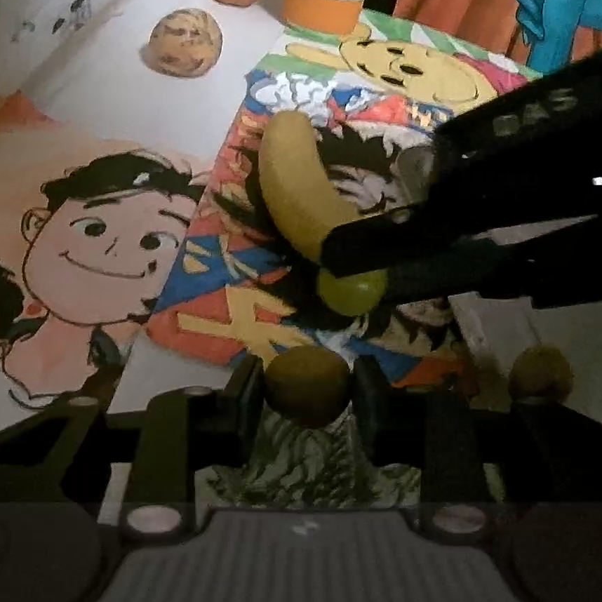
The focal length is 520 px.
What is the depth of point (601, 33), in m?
0.709
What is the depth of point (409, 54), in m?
0.508
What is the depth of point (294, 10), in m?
0.488
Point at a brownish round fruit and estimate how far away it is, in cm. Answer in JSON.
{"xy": [541, 371], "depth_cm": 19.5}
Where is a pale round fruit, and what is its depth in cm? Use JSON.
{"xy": [186, 42], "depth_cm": 33.8}
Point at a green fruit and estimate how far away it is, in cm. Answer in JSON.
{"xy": [354, 295], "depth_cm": 19.9}
